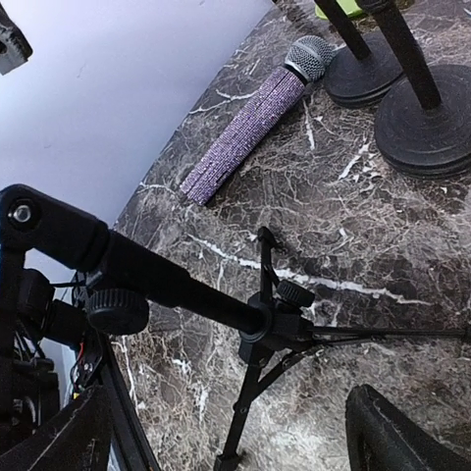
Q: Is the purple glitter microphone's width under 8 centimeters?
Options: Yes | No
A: Yes
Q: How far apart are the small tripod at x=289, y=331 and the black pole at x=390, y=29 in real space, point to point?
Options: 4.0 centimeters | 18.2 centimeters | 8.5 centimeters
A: 18.2 centimeters
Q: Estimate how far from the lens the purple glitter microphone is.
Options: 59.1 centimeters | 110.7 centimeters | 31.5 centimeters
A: 31.5 centimeters
